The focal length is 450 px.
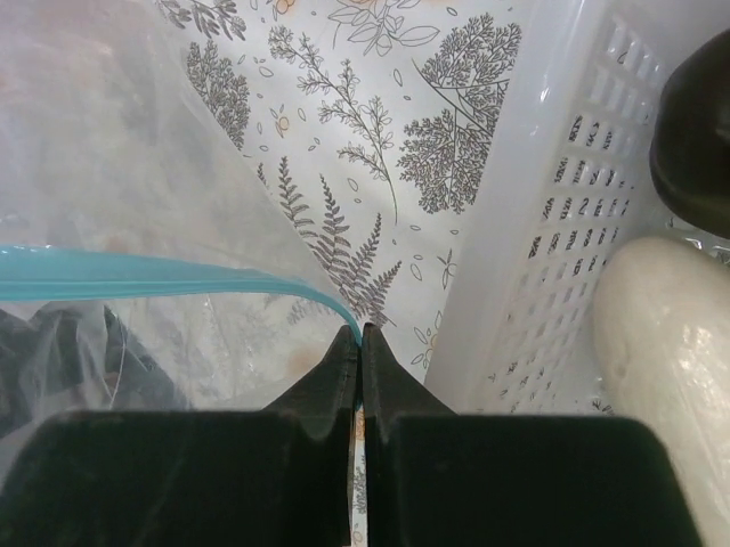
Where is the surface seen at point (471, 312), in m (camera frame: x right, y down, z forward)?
(0.028, 0.009, 0.116)

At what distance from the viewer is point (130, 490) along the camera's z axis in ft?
0.10

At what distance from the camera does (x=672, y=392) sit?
0.455ft

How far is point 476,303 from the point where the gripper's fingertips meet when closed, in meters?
0.05

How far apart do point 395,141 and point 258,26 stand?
112 mm

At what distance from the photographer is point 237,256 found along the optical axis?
31.2 centimetres

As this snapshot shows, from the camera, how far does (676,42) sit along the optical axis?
12.5cm

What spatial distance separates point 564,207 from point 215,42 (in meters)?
0.25

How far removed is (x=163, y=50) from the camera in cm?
30.6

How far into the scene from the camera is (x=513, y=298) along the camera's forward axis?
0.394 ft

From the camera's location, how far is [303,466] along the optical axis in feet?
0.13

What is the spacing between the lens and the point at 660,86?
0.13 meters

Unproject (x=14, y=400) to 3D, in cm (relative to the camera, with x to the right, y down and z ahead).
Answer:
(-27.6, 9.6, 34.8)

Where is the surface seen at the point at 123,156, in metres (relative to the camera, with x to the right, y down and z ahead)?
(-0.195, -0.098, 0.358)

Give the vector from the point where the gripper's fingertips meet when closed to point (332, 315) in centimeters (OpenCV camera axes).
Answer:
(-1.9, 0.3, 12.8)

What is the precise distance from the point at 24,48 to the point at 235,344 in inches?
13.13

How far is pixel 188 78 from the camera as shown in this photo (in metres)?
0.30

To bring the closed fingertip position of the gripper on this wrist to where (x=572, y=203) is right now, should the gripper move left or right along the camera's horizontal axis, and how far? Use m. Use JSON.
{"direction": "right", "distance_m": 0.060}

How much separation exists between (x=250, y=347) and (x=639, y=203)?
254 mm

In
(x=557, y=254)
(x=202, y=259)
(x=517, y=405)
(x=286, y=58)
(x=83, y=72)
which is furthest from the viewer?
(x=83, y=72)

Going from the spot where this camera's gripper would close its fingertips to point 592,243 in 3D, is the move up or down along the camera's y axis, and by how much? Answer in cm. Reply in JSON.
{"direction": "up", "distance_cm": 3.1}

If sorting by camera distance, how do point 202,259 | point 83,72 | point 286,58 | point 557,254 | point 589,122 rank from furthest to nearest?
point 83,72 > point 202,259 > point 286,58 > point 557,254 > point 589,122

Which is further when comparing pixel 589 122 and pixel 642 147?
pixel 642 147

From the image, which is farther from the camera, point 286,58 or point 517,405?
point 286,58

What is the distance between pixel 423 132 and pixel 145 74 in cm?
22.9

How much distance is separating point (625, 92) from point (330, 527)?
12.7 cm

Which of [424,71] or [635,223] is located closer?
[635,223]
